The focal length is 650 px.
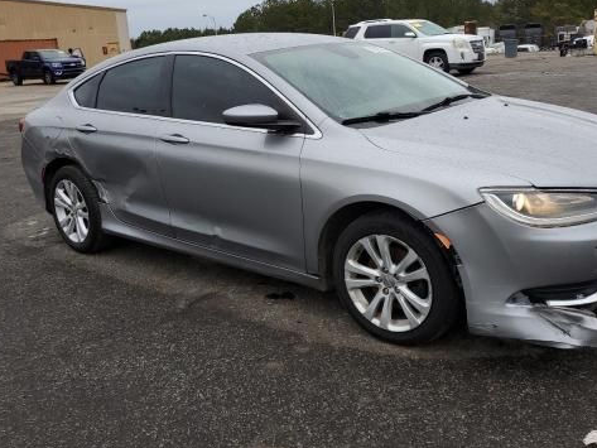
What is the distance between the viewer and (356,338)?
11.3ft

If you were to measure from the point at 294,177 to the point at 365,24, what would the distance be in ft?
57.6

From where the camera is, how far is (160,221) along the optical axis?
434cm

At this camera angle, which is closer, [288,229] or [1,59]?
[288,229]

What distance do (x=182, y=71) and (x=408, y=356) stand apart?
7.63 feet

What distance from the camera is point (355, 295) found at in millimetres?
3408

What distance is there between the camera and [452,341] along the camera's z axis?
3316 millimetres

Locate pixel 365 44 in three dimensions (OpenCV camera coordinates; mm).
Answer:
(471, -1263, 4530)

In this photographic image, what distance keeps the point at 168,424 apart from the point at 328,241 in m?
1.21

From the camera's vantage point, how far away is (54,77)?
106ft

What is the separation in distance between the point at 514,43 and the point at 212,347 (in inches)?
1405

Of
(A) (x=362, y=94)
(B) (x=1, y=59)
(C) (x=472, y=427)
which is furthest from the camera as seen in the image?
(B) (x=1, y=59)

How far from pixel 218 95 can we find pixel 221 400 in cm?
186

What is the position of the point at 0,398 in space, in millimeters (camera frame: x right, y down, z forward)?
(-1404, 820, 3181)

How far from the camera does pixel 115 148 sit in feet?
14.8

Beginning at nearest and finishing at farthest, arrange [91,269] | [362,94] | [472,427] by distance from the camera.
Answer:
[472,427] < [362,94] < [91,269]

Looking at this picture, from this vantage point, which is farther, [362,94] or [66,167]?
[66,167]

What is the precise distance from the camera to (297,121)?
11.5 feet

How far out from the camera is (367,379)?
3043mm

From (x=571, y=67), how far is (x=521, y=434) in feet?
65.4

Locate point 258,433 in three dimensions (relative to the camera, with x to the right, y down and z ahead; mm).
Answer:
(-165, 863, 2734)

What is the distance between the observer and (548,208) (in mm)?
2750

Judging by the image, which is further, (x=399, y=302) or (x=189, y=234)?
(x=189, y=234)
